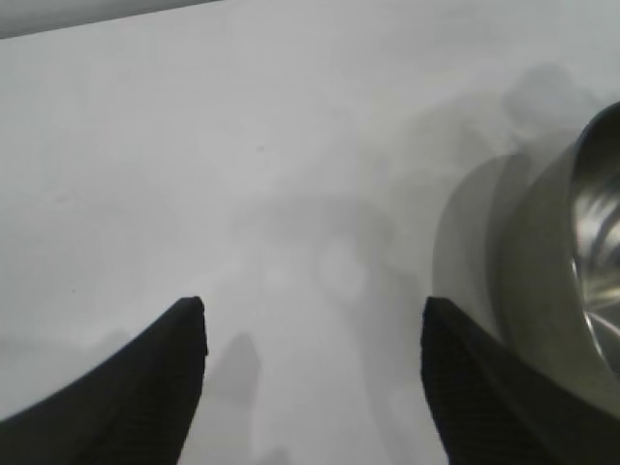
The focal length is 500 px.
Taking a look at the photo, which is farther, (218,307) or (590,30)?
(590,30)

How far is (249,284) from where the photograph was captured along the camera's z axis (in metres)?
0.265

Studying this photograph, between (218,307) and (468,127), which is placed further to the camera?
(468,127)

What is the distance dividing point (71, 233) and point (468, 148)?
10.54 inches

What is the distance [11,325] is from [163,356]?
0.162m

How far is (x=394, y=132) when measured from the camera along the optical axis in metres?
0.349

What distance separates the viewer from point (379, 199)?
321mm

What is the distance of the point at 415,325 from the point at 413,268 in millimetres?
35

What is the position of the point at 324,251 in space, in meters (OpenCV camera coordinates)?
(0.004, 0.018, 0.290)

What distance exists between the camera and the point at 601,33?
0.500 meters

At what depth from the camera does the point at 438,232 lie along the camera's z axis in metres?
0.326

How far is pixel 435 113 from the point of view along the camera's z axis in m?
0.370

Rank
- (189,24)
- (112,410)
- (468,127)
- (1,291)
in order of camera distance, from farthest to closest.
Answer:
(468,127) → (189,24) → (1,291) → (112,410)

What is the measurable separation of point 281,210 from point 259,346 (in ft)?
0.258

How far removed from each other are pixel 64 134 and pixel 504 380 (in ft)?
0.811

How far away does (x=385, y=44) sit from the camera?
0.381 m

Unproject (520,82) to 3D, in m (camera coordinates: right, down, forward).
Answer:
(0.169, -0.114, 0.418)

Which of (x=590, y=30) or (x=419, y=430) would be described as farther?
(x=590, y=30)

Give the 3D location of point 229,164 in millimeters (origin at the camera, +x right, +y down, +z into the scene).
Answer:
(-50, -32, 288)

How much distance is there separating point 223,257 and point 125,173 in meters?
0.067

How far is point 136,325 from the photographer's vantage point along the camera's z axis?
23.6 centimetres

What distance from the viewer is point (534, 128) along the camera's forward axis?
1.315 feet

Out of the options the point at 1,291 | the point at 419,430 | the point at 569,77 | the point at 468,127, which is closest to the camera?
the point at 1,291
